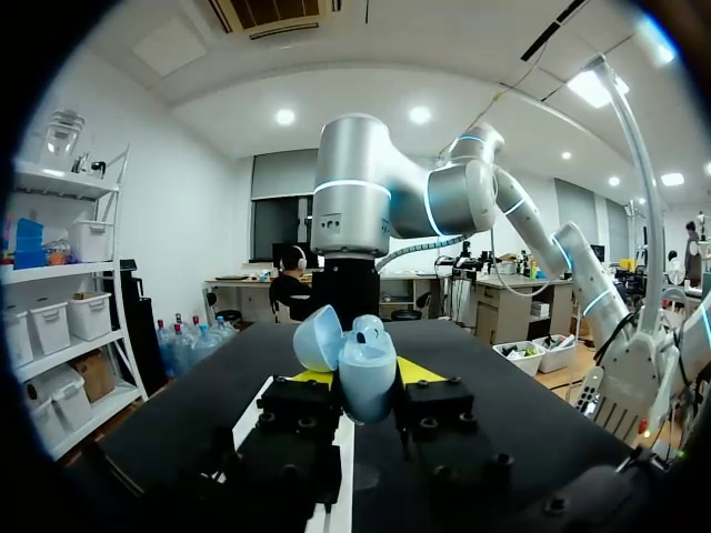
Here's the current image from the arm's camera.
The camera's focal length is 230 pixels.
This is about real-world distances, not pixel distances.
the spot at pixel (384, 232) to the spot at pixel (271, 227) dist: 3.2 m
camera depth of the spot at pixel (188, 309): 1.9 m
case position in the image: (368, 375)
